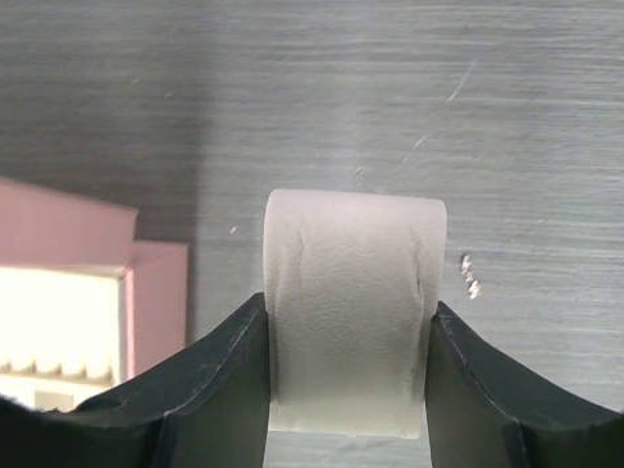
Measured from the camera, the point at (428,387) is 4.9 inches away.
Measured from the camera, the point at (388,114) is 12.2 inches away.
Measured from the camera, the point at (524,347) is 12.5 inches away.
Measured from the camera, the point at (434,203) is 5.0 inches away.
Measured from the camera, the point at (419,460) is 13.3 inches away.
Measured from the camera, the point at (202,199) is 13.1 inches away.
